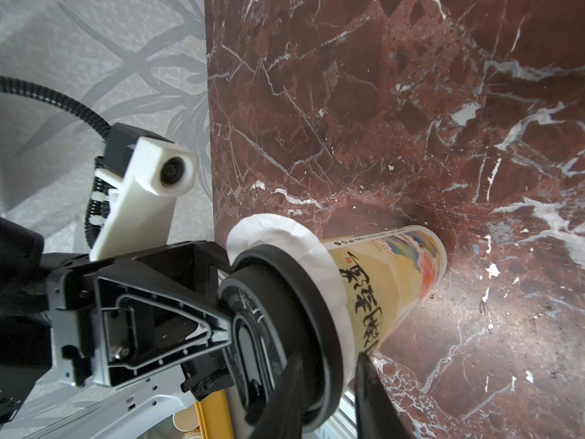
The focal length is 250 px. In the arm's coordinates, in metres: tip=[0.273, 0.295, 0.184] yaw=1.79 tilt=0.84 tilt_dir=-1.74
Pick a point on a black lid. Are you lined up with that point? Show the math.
Black lid: at (282, 322)
Spot straight below the gripper: (472, 257)
Gap right in the image: about -0.022 m
Gap up in the image: about 0.008 m (as if seen from straight overhead; perspective puts the point's pixel below the landing spot)
Image right, in the arm's axes = (cos(yaw), sin(yaw)) = (cos(1.79), sin(1.79)) = (-0.217, 0.976)
Image up, in the arm's axes = (-sin(yaw), cos(yaw)) = (-0.976, -0.217)
Move = gap right * image right + gap up * image up = -0.022 * (-0.217, 0.976) + 0.008 * (-0.976, -0.217) = (-0.003, -0.023) m
Goal = tip + move = (0.273, 0.295) + (-0.003, -0.023) = (0.270, 0.272) m
Distance to move = sqrt((-0.003)^2 + (-0.023)^2) = 0.023 m
Lined up (within 0.02 m)? 0.023 >= 0.02, so no
